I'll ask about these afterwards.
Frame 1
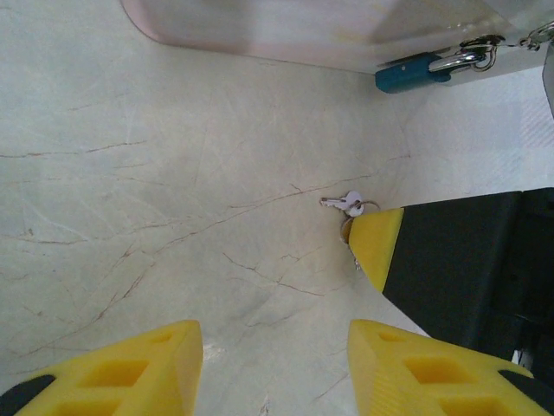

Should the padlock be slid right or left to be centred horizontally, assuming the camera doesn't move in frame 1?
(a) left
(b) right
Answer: a
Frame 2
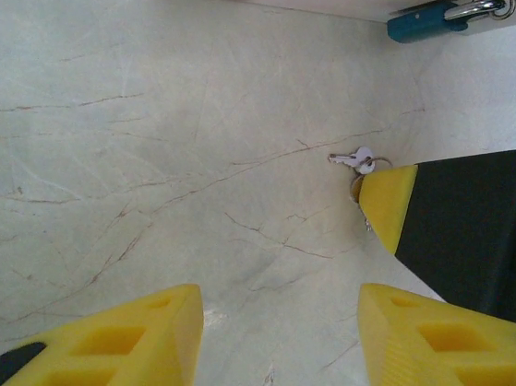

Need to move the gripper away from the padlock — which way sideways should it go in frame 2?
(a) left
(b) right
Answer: a
